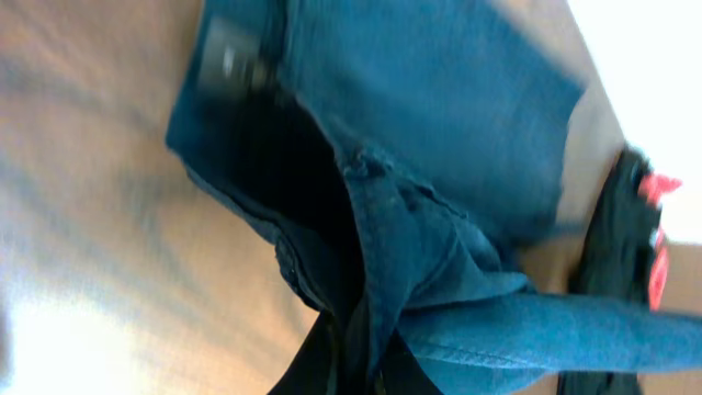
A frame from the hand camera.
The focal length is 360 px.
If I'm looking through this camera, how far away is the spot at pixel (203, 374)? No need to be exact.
The spot at pixel (203, 374) sits about 22cm away.
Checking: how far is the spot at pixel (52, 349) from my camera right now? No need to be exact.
18cm, roughly.
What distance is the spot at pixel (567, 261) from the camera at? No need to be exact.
Roughly 55cm.
